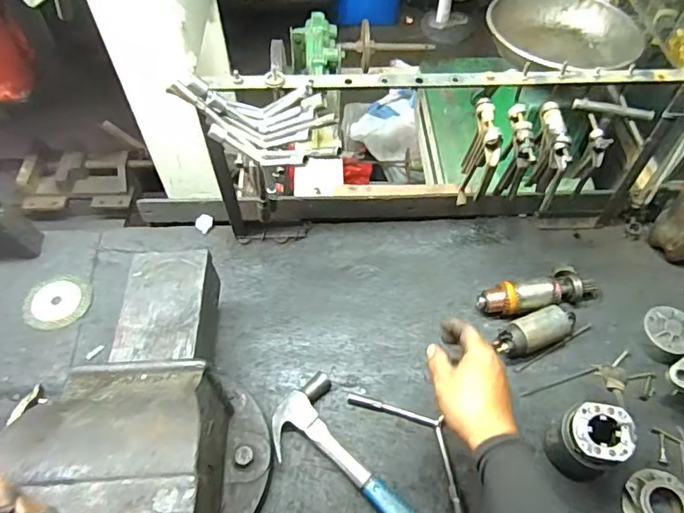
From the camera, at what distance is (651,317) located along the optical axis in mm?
774

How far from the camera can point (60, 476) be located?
449 millimetres

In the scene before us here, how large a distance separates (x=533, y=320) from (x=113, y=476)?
22.51 inches

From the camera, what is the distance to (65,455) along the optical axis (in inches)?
18.24

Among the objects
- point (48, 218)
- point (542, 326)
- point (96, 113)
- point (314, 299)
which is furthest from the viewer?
point (96, 113)

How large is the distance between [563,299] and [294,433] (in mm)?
463

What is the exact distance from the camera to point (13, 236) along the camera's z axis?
822 mm

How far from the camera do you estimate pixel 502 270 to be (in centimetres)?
86.6

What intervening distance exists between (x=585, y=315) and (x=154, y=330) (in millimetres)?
643

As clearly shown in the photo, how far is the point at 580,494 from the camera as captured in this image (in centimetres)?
67.3

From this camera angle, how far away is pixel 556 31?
916 mm

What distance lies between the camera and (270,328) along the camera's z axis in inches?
32.40

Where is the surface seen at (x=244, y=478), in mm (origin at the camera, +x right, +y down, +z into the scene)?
(-121, 276, 658)

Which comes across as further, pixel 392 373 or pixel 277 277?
pixel 277 277

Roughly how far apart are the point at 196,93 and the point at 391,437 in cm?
51.2

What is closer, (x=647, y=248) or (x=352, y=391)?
(x=352, y=391)

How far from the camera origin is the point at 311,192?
1.061 metres

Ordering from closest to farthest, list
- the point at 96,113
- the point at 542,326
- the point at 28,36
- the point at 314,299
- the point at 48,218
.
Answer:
the point at 542,326
the point at 314,299
the point at 28,36
the point at 48,218
the point at 96,113

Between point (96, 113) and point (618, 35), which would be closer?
point (618, 35)

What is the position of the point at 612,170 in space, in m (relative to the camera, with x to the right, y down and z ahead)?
(0.536, -0.171, 1.002)

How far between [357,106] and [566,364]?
1.388m

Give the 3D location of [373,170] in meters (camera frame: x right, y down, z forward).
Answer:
(0.105, -0.279, 1.691)

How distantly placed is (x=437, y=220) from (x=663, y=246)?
381 millimetres
